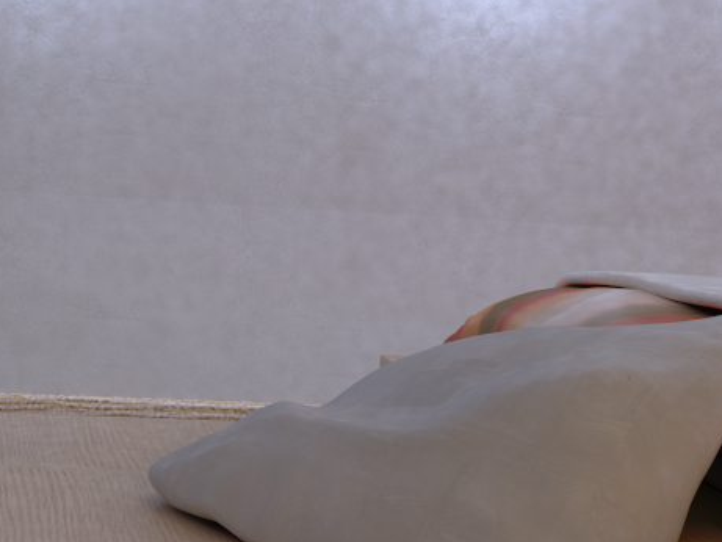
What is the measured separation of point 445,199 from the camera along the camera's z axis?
3102mm

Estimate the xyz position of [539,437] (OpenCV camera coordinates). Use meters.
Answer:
(0.13, 0.13, 1.07)

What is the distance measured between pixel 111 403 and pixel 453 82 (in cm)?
102

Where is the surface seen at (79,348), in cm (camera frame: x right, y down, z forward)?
(-61, 17, 294)

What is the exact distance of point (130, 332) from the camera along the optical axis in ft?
9.73

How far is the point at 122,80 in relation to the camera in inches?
114

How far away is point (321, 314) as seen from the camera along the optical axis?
121 inches

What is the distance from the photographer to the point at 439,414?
1140 millimetres

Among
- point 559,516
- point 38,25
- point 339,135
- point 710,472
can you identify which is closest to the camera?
point 559,516

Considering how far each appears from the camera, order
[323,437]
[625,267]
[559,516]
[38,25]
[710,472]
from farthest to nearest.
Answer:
[625,267], [38,25], [710,472], [323,437], [559,516]

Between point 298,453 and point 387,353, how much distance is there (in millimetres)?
1947

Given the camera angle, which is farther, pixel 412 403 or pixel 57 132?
pixel 57 132

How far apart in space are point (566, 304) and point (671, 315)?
0.15 meters

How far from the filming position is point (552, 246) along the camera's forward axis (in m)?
3.17

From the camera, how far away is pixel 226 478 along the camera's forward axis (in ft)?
3.91

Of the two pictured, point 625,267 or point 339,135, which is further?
point 625,267

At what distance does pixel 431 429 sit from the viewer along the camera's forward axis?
3.65 ft

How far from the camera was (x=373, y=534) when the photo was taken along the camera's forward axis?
42.4 inches

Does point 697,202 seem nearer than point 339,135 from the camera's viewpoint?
No

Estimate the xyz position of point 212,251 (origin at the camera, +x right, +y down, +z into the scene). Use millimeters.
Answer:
(-321, -42, 2989)

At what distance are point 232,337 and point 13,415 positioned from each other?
1447 millimetres

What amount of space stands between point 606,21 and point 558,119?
0.77 feet

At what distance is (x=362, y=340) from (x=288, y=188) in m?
0.38
